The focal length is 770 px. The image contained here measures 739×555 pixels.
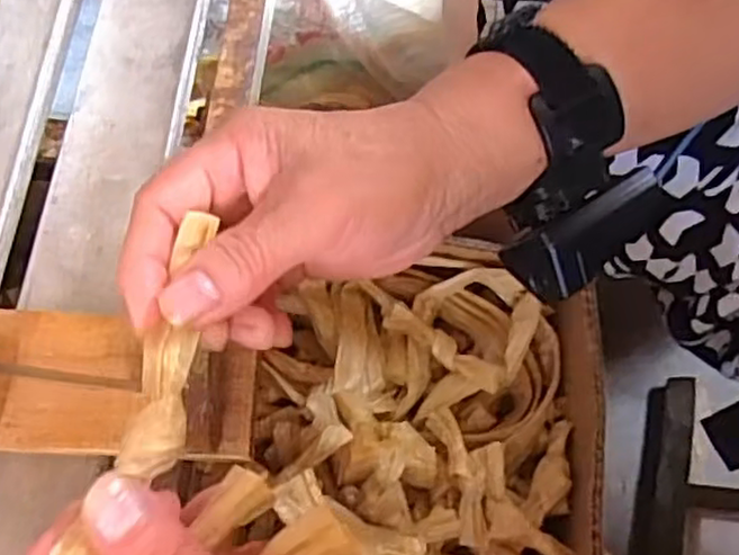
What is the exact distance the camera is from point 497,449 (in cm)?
46.2

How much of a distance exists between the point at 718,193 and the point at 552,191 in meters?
0.130

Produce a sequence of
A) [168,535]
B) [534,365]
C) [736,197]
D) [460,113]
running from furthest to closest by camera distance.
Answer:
1. [534,365]
2. [736,197]
3. [460,113]
4. [168,535]

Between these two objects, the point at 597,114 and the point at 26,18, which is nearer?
the point at 597,114

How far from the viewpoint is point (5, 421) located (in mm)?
318

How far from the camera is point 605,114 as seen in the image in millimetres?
290

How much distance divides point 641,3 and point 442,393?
0.272 m

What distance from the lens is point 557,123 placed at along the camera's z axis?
11.20 inches

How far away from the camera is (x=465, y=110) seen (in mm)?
272

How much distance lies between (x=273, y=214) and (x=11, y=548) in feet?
0.654

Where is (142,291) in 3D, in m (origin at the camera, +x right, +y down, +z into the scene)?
(-0.072, 0.004, 0.239)

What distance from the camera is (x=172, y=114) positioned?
389 mm

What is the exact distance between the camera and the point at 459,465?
0.447m

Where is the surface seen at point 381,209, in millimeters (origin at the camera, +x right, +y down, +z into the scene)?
(3, -23, 247)

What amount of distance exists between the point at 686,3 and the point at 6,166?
0.320 m

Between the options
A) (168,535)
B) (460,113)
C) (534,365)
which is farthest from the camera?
(534,365)

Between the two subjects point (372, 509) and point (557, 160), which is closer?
point (557, 160)

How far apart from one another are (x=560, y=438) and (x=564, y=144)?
24.6 centimetres

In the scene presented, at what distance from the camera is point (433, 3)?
934 millimetres

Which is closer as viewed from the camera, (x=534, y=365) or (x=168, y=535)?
(x=168, y=535)

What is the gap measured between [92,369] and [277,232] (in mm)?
138

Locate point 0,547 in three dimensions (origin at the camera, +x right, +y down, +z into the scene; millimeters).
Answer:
(-157, 113, 324)

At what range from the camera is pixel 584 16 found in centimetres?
29.5
